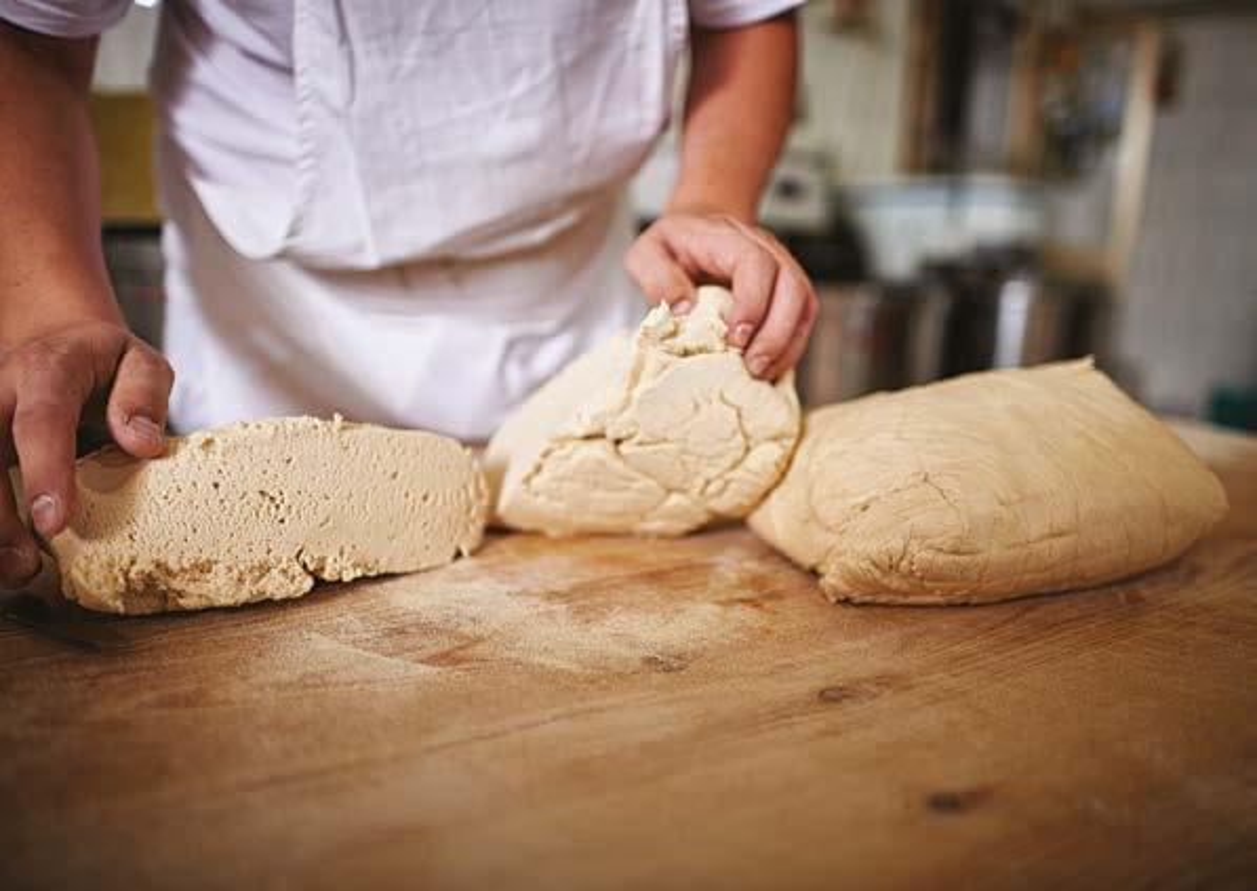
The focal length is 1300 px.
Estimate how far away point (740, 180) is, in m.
0.846
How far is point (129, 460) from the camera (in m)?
0.644
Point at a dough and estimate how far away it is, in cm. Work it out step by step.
Location: (986, 491)
Opposite edges: (754, 512), (1209, 474)
Apparent size = √((1209 - 754)² + (512 - 474)²) = 457 px
Real size ≈ 25.0 cm
Distance = focal length · real size / apparent size = 1300 · 25.0 / 457 = 71.1 cm
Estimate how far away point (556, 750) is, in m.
0.534
